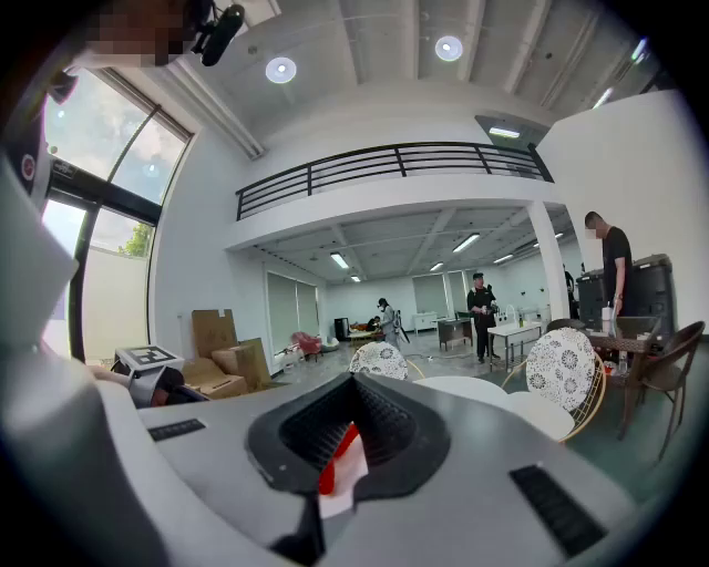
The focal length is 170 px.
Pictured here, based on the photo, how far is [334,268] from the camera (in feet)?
17.45

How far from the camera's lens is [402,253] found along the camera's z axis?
15.178 ft

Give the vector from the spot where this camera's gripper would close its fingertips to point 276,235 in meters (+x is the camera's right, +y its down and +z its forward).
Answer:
(-1.211, -0.912, 2.273)

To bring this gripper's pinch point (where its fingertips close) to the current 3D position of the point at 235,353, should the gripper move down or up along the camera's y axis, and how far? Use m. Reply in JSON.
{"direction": "down", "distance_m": 0.677}

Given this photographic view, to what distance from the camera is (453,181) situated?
6.259 ft

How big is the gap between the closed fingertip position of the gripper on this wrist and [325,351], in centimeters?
522.9

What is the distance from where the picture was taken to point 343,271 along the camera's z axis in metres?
5.46

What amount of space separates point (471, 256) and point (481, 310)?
3597 millimetres

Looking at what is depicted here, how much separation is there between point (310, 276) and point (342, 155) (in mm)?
3968

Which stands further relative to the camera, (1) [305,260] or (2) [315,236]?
(1) [305,260]

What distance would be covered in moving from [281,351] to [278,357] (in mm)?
269

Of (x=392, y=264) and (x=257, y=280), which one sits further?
(x=392, y=264)

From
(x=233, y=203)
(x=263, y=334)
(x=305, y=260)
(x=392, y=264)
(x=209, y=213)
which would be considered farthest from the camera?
(x=392, y=264)

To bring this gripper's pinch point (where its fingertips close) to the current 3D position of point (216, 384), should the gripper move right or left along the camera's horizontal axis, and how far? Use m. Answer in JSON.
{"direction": "left", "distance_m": 1.292}

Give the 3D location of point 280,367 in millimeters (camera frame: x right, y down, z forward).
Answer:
(-1712, 1763, 3482)

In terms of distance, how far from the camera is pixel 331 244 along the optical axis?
3533mm

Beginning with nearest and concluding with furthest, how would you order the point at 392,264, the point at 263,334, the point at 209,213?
1. the point at 209,213
2. the point at 263,334
3. the point at 392,264

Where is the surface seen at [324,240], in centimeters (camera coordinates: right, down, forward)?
(-63.9, -102.8, 333.0)

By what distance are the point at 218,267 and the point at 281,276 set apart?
1.92 meters

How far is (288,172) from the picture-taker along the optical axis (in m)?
2.49

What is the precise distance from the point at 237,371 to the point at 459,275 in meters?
6.32

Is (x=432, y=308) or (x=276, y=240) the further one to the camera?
(x=432, y=308)

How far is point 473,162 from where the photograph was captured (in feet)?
6.68

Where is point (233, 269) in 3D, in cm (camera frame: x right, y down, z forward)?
(-216.2, -37.6, 257.4)

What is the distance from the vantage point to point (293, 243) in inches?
127.52

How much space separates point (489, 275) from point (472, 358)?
3.64 metres

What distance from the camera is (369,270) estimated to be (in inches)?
215.23
